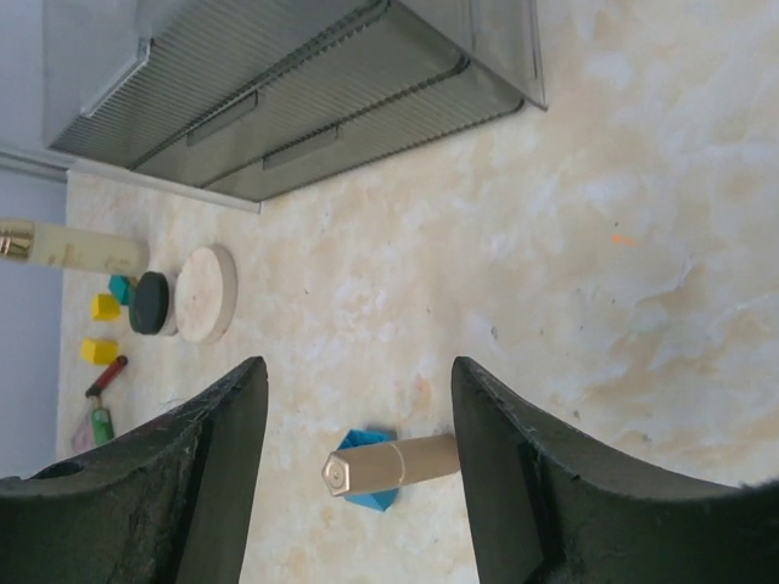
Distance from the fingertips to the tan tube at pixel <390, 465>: 10.2cm.
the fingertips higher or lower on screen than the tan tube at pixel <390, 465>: Higher.
